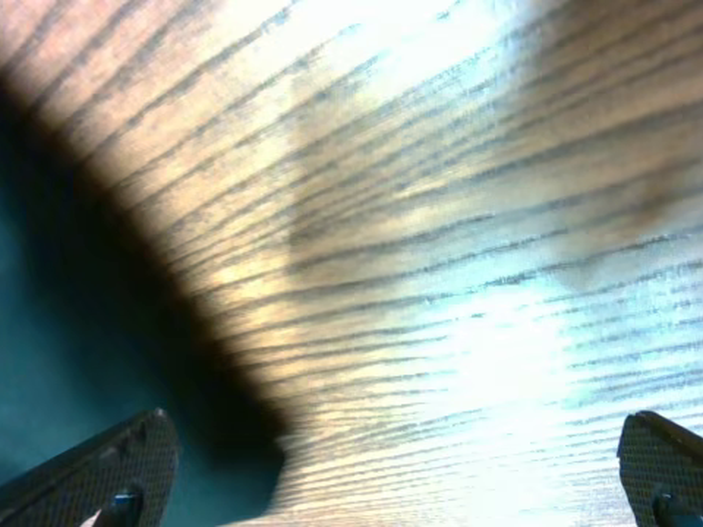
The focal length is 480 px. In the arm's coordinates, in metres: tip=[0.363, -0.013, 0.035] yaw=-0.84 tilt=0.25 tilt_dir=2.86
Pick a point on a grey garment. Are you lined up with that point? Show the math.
Grey garment: at (73, 349)
Going straight down, the gripper lands at: (430, 305)
Error right in the picture ≈ -0.121 m
Error up in the picture ≈ -0.031 m
Picture right, in the arm's axes = (cos(yaw), sin(yaw)) = (cos(-0.84), sin(-0.84)) = (0.667, -0.745)
Picture up, in the arm's axes = (-sin(yaw), cos(yaw)) = (0.745, 0.667)
Move = error right × picture right + error up × picture up = -0.121 × (0.667, -0.745) + (-0.031) × (0.745, 0.667) = (-0.104, 0.069) m
Goal = tip + move = (0.363, -0.013) + (-0.104, 0.069) = (0.259, 0.056) m
Distance to move = √((-0.104)² + 0.069²) = 0.125 m
Lined up (within 0.02 m)? 0.125 ≥ 0.02, so no
